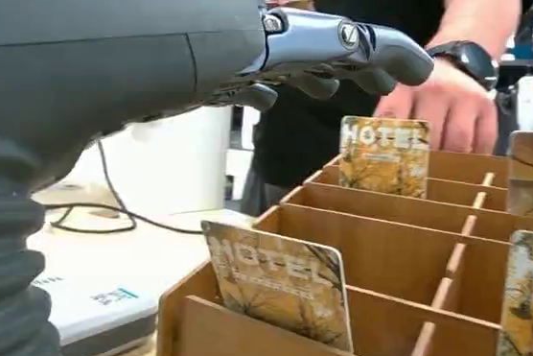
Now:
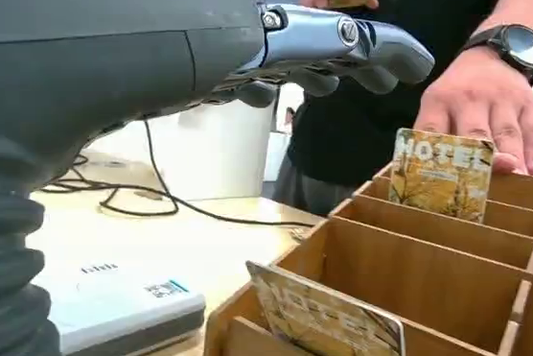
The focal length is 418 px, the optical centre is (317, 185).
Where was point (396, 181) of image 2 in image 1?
[345, 168]
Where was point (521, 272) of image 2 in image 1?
[454, 236]
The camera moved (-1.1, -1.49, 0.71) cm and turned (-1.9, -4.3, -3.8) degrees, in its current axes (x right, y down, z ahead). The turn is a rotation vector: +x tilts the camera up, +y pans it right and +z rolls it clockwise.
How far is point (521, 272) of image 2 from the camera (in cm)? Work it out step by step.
Match in image 1: (454, 236)
Lens distortion: small
Without the rotation = (454, 236) rotated by (1.9, 4.3, 3.8) degrees = (486, 233)
Shift in y = 233 − 272 = -39 px
Pixels from centre = 233 − 185 = 48 px
Depth = (focal length × move down − pixels from centre × move ahead) / shift = (418 × (-1.49) − 48 × 0.71) / (-39) = (-622.82 − 34.08) / (-39) = -656.9 / (-39) = 16.8 cm
